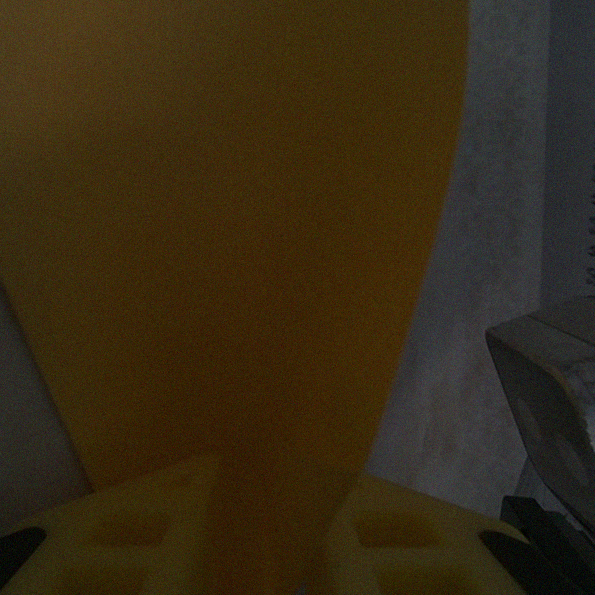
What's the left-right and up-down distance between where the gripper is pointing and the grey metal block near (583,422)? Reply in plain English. You'd go 5.0cm right and 2.2cm up.
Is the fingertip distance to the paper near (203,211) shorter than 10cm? Yes
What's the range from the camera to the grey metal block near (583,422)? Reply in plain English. The grey metal block near (583,422) sits about 7.6cm away.
